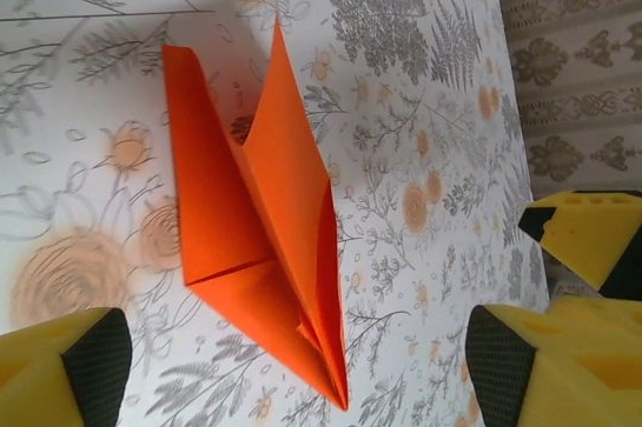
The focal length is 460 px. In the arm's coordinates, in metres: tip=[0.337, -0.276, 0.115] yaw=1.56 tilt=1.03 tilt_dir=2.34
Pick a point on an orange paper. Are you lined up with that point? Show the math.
Orange paper: at (236, 253)
Where the gripper would land if lowered straight down: (80, 299)
Error right in the image ≈ 0.071 m
Error up in the image ≈ 0.015 m
Image right, in the arm's axes = (cos(yaw), sin(yaw)) = (cos(1.56), sin(1.56)) = (0.011, 1.000)
Image up, in the arm's axes = (-sin(yaw), cos(yaw)) = (-1.000, 0.011)
Move = error right × image right + error up × image up = 0.071 × (0.011, 1.000) + 0.015 × (-1.000, 0.011) = (-0.014, 0.071) m
New position = tip + move = (0.337, -0.276) + (-0.014, 0.071) = (0.323, -0.205) m
Distance to move = √((-0.014)² + 0.071²) = 0.072 m
Lined up (within 0.02 m)? 0.072 ≥ 0.02, so no
